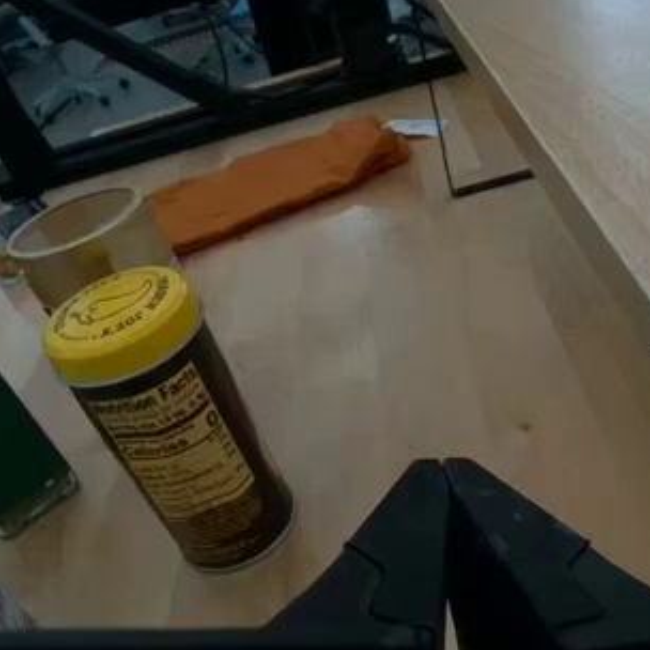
Q1. The length of the yellow-lidded jar is what? No need to be exact.
A1. approximately 12 centimeters

Q2. How broad is the yellow-lidded jar? No need to be exact.
A2. approximately 5 centimeters

Q3. Say the depth of the yellow-lidded jar. No need to be exact.
A3. approximately 21 centimeters

